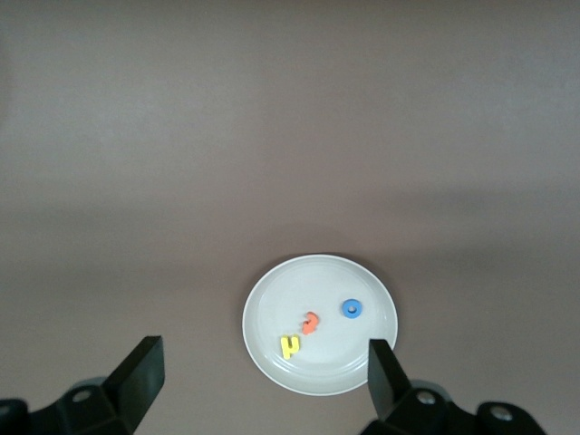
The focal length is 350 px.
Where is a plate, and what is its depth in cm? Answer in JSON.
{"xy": [317, 283], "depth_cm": 45.6}
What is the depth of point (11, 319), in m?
0.502
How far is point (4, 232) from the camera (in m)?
0.475
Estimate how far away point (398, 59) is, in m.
0.400
